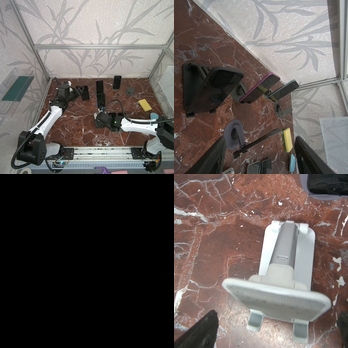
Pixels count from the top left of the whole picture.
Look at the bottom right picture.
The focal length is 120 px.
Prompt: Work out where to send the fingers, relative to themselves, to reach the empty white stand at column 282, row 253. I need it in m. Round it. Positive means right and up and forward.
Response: 0.01, 0.03, 0.03

